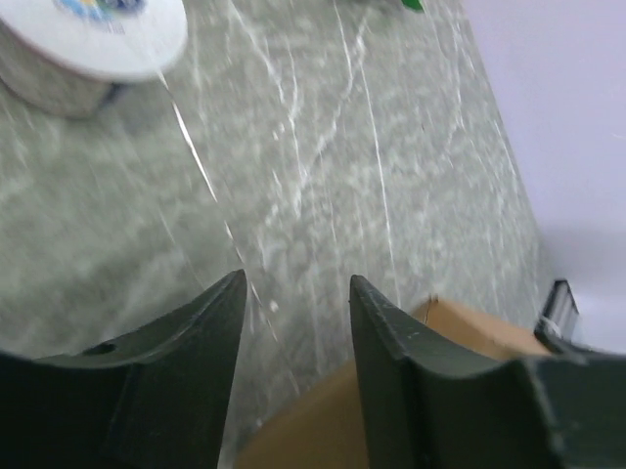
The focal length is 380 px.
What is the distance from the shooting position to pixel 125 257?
7.50 inches

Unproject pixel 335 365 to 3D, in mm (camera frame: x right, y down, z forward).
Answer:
(17, 93, 274)

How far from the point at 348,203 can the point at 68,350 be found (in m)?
0.220

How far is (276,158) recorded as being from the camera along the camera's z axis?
0.895 feet

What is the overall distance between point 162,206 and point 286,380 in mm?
130

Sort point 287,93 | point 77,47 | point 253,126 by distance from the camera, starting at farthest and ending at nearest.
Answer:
point 287,93 > point 253,126 > point 77,47

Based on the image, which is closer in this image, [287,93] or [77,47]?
[77,47]

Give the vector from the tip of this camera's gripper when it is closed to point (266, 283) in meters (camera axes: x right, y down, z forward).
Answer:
(-0.023, 0.012, 0.097)

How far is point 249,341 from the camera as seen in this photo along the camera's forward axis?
0.230 meters

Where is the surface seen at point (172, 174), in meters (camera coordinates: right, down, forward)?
(-0.079, -0.035, 0.216)

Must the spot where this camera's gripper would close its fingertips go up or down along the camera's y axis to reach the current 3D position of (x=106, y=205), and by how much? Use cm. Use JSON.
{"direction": "up", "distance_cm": 3.3}

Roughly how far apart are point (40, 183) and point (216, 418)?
5.41 inches

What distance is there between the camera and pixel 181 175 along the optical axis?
0.220m

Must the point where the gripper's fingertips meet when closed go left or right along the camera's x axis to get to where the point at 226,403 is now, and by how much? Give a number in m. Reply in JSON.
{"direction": "left", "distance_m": 0.021}

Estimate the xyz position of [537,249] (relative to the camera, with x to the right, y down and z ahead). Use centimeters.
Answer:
(38.5, 2.2, 64.8)

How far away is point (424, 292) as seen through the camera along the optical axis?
37.4 centimetres

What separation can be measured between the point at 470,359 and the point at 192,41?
25.0 cm

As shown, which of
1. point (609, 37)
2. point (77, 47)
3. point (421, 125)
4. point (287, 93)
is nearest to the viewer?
point (77, 47)

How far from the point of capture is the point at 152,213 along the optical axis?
20.4cm

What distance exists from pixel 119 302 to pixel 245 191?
0.102 metres

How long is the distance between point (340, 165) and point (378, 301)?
22.4 cm

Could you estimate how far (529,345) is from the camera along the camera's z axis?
0.631ft

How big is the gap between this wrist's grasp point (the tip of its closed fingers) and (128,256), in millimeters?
96

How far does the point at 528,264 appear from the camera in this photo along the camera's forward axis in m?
0.601

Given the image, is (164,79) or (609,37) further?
(609,37)

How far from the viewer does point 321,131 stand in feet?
1.028

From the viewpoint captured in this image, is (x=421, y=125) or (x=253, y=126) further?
(x=421, y=125)
